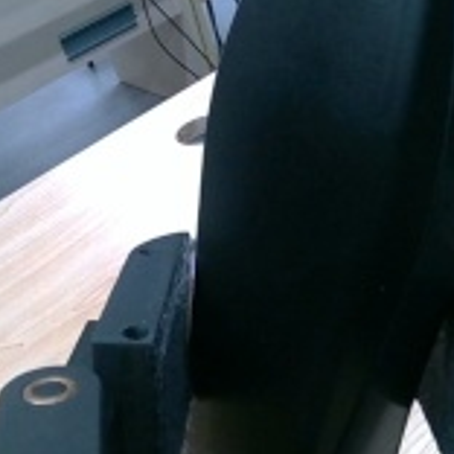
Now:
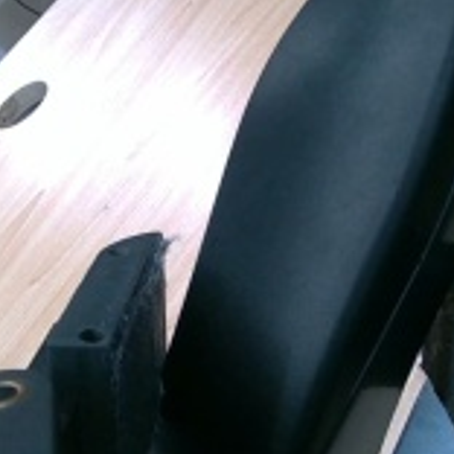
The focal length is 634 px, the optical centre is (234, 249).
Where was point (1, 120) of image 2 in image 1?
[183, 137]
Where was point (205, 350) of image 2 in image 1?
on the gripper
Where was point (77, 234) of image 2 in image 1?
hidden
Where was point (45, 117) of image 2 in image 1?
hidden
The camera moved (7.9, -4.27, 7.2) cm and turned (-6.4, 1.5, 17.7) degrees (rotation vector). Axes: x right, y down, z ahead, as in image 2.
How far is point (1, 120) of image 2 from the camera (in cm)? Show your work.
Match in image 1: (183, 137)
Lens distortion: small
Corrected for the turn = (183, 137) rotated by (6.4, -1.5, -17.7) degrees = (121, 87)
Parallax in x = 121 - 1 = 120 px
Pixels from centre = 121 - 234 = -113 px
Depth = (focal length × move right - pixels from centre × move ahead) / parallax = (634 × 7.9 - (-113) × 7.2) / 120 = (5008.6 - (-813.6)) / 120 = 5822.2 / 120 = 48.5 cm
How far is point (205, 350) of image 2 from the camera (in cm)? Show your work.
Match in image 1: it moves with the camera, so can't triangulate
Estimated depth ≈ 9.0 cm
